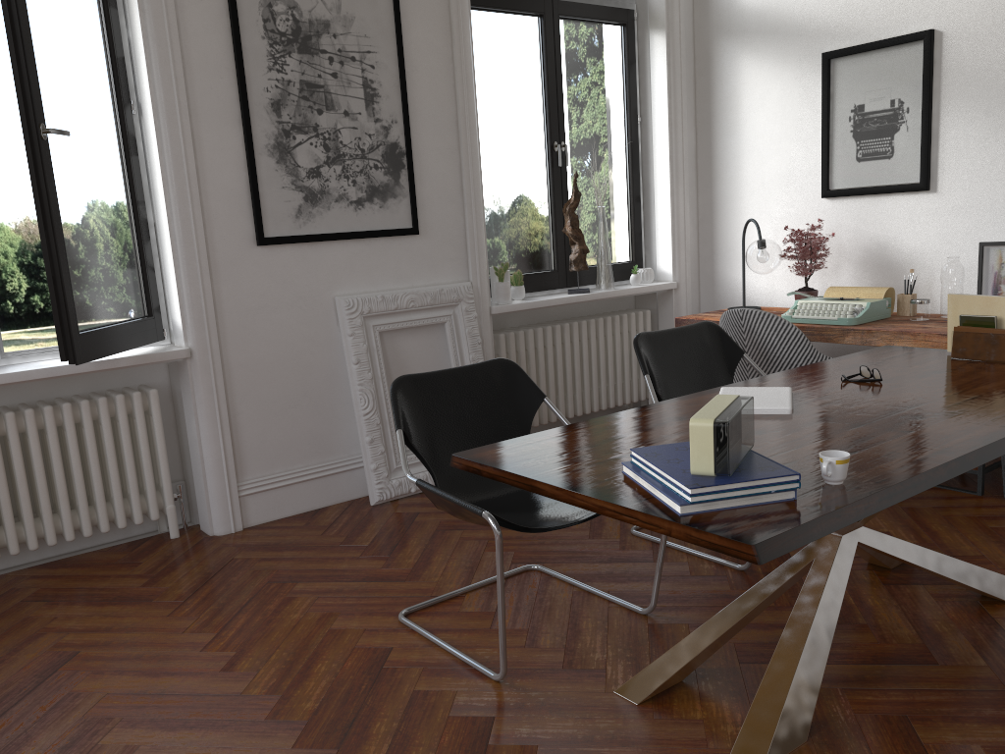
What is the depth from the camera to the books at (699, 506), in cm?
197.2
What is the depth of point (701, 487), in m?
1.955
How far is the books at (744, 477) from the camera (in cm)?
195.9
